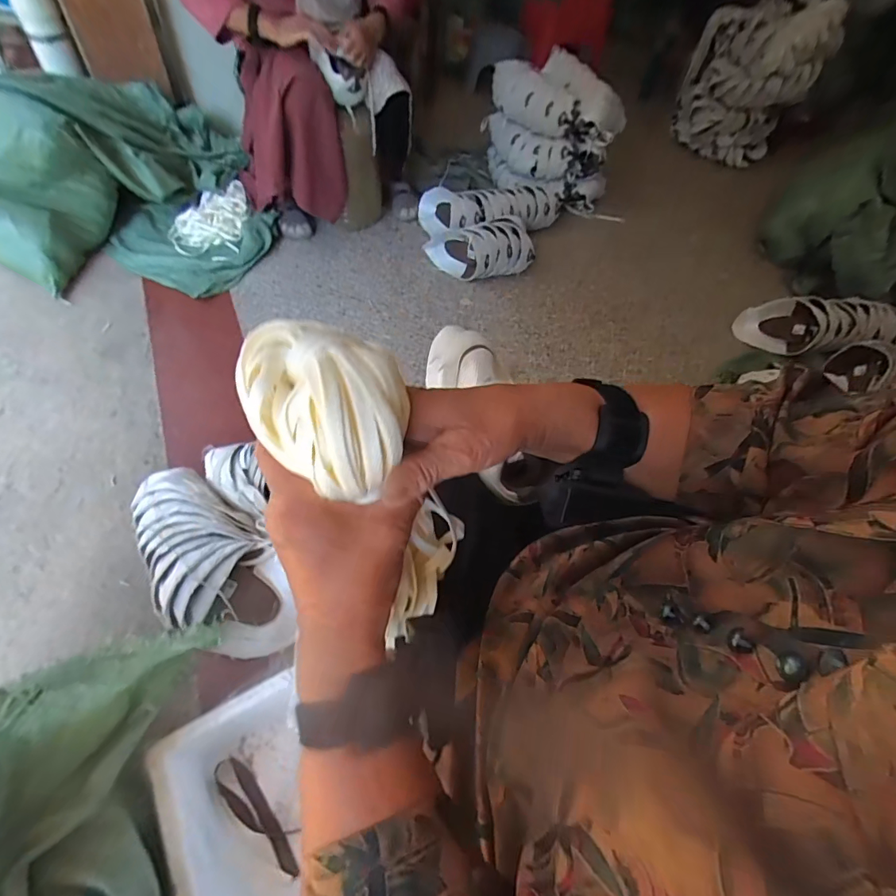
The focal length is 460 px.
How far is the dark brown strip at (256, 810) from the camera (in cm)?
64.7
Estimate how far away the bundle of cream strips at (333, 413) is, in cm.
24.7
